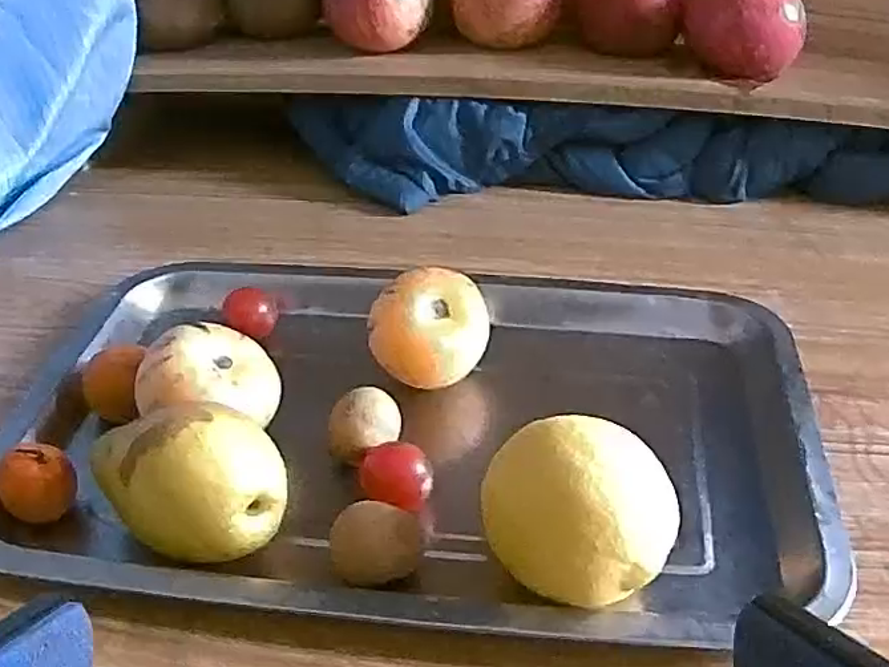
When the yellow fruit at 582,518 and the small red fruit at 397,471 are compared by camera distance, the farther is the small red fruit.
To grasp the yellow fruit at 582,518, the gripper must open about 6.0 cm.
Comparing the metal tray and the orange fruit at 36,477, the smaller distance from the camera belongs to the orange fruit.
